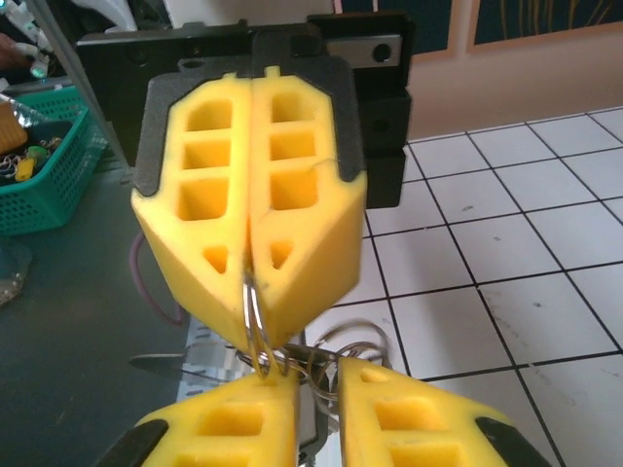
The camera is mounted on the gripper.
From where the picture was taken, pixel (337, 230) is about 7.8 cm away.
The distance between the lens and pixel (575, 231) is 46.7 cm.
The depth of pixel (386, 233) is 50.8 cm.
Measured in 3D, the distance from pixel (240, 147) to pixel (337, 230) is 2.9 cm.
In the depth comparison of pixel (493, 423) and pixel (240, 147), the closer one is pixel (493, 423).
